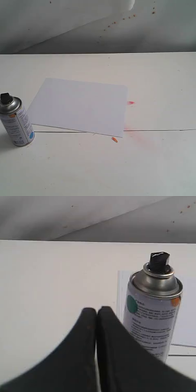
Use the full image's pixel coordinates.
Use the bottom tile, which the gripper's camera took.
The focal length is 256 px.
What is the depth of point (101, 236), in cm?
82.3
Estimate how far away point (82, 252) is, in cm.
65.9
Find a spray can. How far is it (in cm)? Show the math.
Pixel: (154, 310)
Edges: (126, 297), (178, 310)
Size in pixels = √((178 − 126)² + (310 − 297)²) = 54 px
Real size ≈ 5.7 cm
Distance = focal length × real size ÷ size in pixels = 256 × 5.7 ÷ 54 = 27.0 cm
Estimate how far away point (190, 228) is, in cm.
82.9
